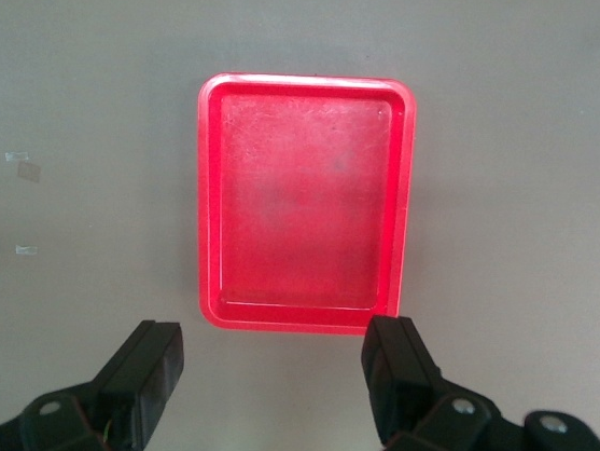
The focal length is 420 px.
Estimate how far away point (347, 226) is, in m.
0.56
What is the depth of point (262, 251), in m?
0.57
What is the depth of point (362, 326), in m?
0.56
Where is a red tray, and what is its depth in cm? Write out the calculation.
Location: (304, 155)
Endpoints: (298, 331), (308, 76)
Span in pixels = sqrt((308 - 298)**2 + (331 - 76)**2) = 255 px
Real span ~ 33.2 cm
Distance from the camera = focal length * real span / span in pixels = 420 * 33.2 / 255 = 54.7 cm
